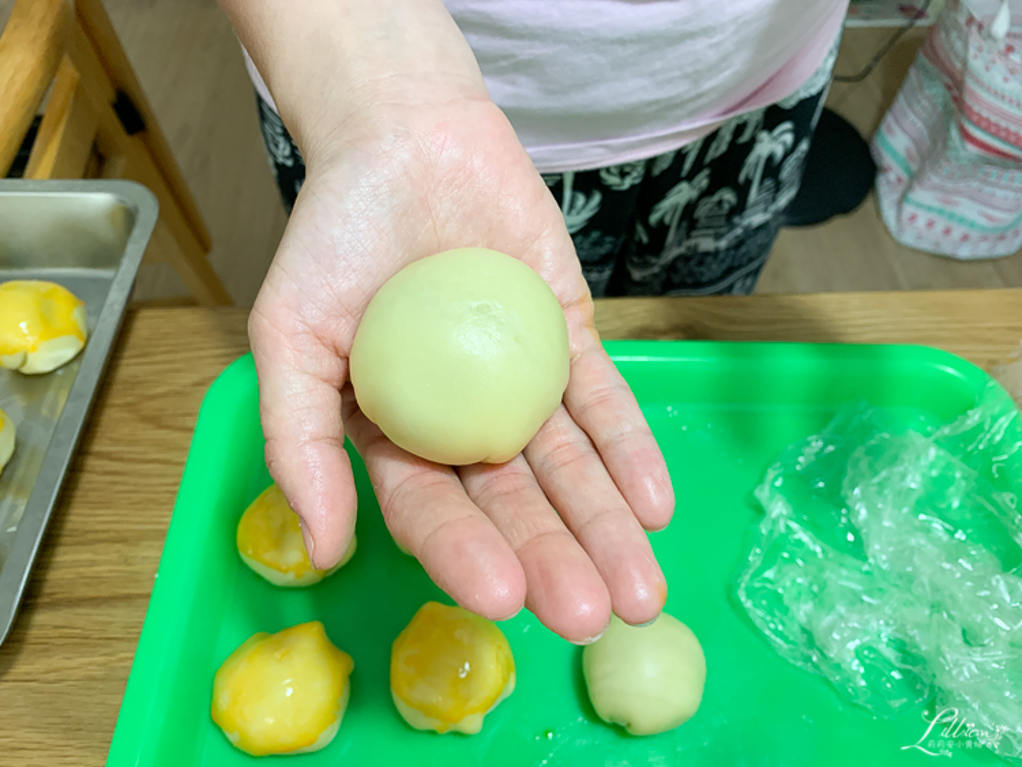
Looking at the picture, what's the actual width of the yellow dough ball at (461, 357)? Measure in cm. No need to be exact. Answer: The yellow dough ball at (461, 357) is approximately 6 centimeters in width.
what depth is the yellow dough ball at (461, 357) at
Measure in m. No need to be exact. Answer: The yellow dough ball at (461, 357) lies at roughly 0.28 meters from the camera.
